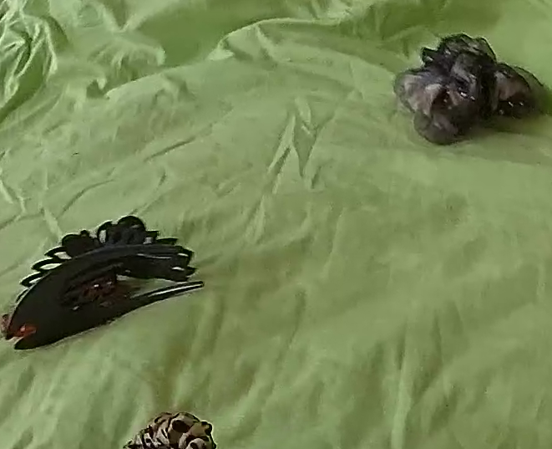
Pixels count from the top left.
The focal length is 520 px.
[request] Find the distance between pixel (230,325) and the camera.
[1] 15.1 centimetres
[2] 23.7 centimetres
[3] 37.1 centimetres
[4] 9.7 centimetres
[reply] 2
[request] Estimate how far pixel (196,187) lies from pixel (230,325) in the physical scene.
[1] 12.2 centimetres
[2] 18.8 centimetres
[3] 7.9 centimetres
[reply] 1
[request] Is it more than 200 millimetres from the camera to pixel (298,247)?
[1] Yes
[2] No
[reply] 1
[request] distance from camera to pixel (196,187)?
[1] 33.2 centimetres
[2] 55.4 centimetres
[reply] 1
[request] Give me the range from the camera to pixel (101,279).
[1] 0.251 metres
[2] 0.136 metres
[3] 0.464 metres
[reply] 1
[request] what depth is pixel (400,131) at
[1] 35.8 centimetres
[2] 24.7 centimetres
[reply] 1
